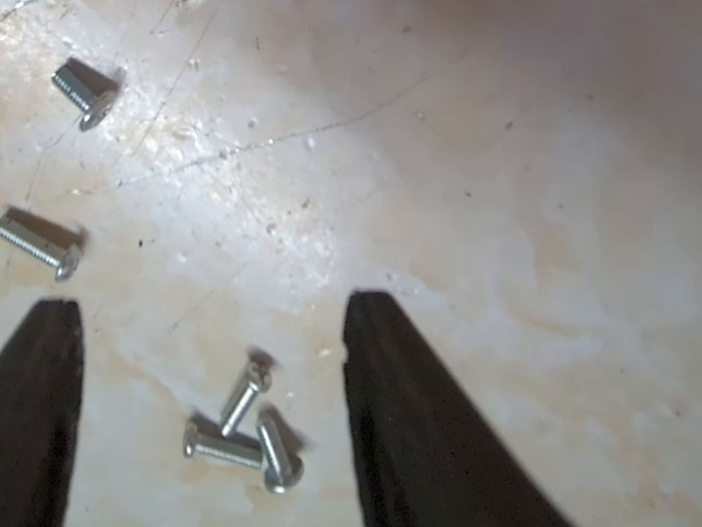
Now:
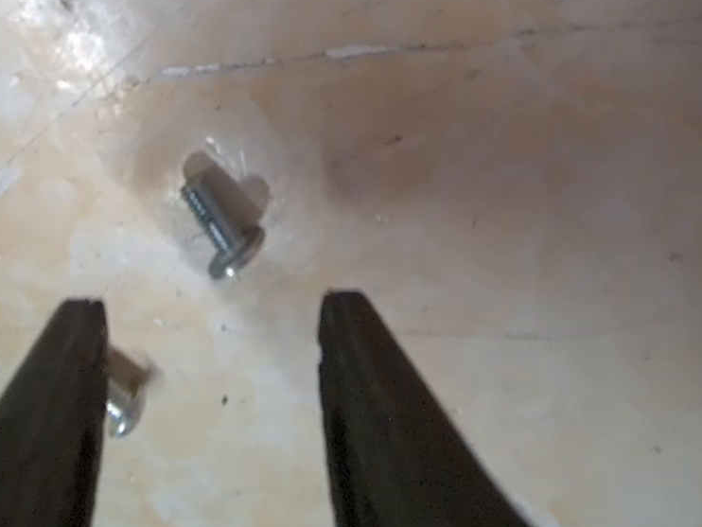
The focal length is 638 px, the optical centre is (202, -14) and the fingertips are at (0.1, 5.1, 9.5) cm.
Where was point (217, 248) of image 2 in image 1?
[82, 110]
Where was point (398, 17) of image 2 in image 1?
out of view
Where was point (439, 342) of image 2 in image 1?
[272, 149]
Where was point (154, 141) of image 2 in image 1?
[30, 52]
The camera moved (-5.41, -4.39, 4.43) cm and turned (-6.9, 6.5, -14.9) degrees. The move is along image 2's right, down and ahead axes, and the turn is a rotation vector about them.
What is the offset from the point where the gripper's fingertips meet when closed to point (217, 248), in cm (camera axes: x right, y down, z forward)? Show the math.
Match in image 1: (82, 110)
Lens distortion: small
With the camera's turn undone = (82, 110) rotated by (6.9, -6.5, 14.9) degrees = (-11, -10)
Shift in y = -10 - 248 = -258 px
Pixels from centre = -10 - (-14) = 4 px
Depth = (focal length · move down - pixels from centre · move ahead) / shift = (638 · (-4.39) - 4 · 4.43) / (-258) = (-2800.82 - 17.72) / (-258) = -2818.54 / (-258) = 10.9 cm
Right of the camera ≈ 0.3 cm
Down from the camera ≈ 4.2 cm
Offset = (right, down, depth) - fingertips = (0.3, 4.2, 10.9) - (0.1, 5.1, 9.5) = (0.2, -0.9, 1.4) cm
Is that point where the fingertips would close? no
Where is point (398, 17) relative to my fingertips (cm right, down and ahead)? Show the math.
Match in image 1: out of view, so can't triangulate
Depth by eye ≈ 10.5 cm
Right of the camera = (x - centre x) · depth / focal length = (398 - 202) · 10.5 / 638 = 3.2 cm
Down from the camera = (y - centre y) · depth / focal length = (17 - (-14)) · 10.5 / 638 = 0.5 cm
Offset = (right, down, depth) - fingertips = (3.2, 0.5, 10.5) - (0.1, 5.1, 9.5) = (3.1, -4.6, 1.0) cm
Is that point where the fingertips would close? no
